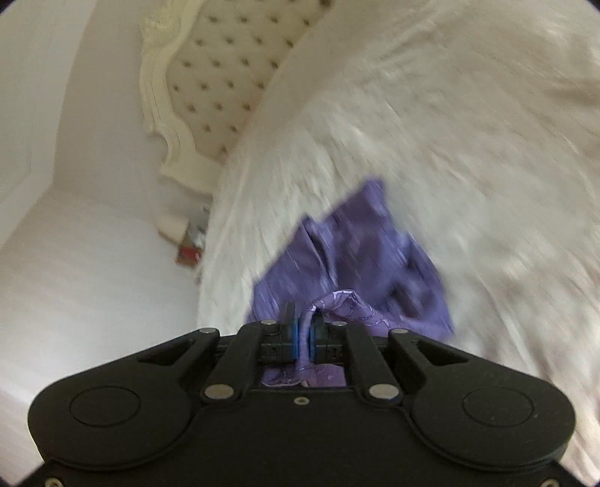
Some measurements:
which one is more distant the headboard at (x=224, y=75) or the small box at (x=189, y=251) I'd go with the small box.
which one is more distant the spot at pixel (x=213, y=148) or the spot at pixel (x=109, y=338) I'd go with the spot at pixel (x=213, y=148).
which one is more distant the spot at pixel (x=174, y=171) or the spot at pixel (x=333, y=113) I'd go with the spot at pixel (x=174, y=171).
which one is more distant the spot at pixel (x=170, y=295) or the spot at pixel (x=532, y=263) I'd go with the spot at pixel (x=170, y=295).
Between the spot at pixel (x=170, y=144) and the headboard at (x=224, y=75), what's the distance? Just about 0.58 metres.
The spot at pixel (x=170, y=144) is how far from the camera? Its depth is about 1.59 metres.
How far is the spot at pixel (x=213, y=148) located from the small box at (x=189, y=251)? The distance is about 0.77 metres.
